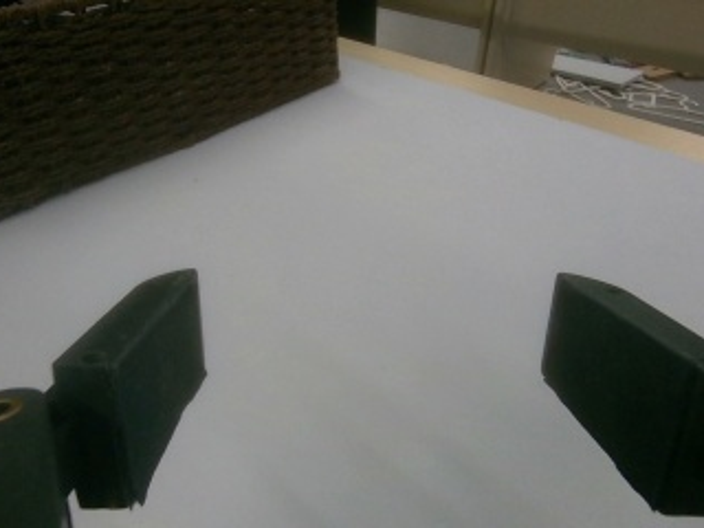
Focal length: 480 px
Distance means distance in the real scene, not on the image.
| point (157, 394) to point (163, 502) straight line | 0.13 m |
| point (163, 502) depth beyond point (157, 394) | 0.10 m |
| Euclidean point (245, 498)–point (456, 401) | 0.10 m |
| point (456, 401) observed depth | 0.21 m |
